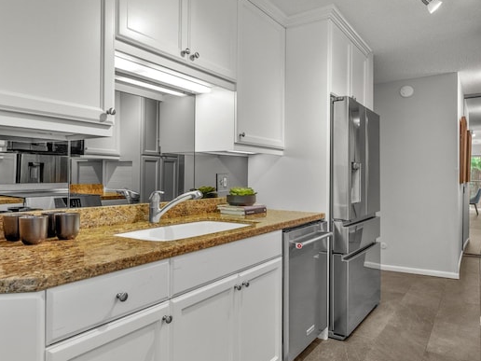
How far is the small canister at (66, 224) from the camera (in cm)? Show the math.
Endpoints: (67, 211), (67, 240)
Real span ≈ 11.3 cm
Span in the image = 240 - 211 = 29 px
Focal length ≈ 380 px
Distance from the camera = focal length * real span / span in the image = 380 * 11.3 / 29 = 148.1 cm
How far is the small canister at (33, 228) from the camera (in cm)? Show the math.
Endpoints: (33, 214), (33, 245)
Real span ≈ 11.2 cm
Span in the image = 245 - 214 = 31 px
Distance from the camera = focal length * real span / span in the image = 380 * 11.2 / 31 = 137.3 cm
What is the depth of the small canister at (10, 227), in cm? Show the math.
Endpoints: (11, 214), (10, 241)
Real span ≈ 10.6 cm
Span in the image = sqrt((11 - 10)^2 + (241 - 214)^2) = 27 px
Distance from the camera = focal length * real span / span in the image = 380 * 10.6 / 27 = 149.2 cm
